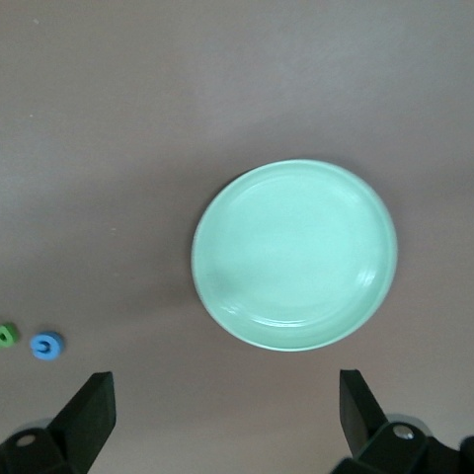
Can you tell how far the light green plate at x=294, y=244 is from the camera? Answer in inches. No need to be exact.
15 in
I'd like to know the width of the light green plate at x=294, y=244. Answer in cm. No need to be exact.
20 cm
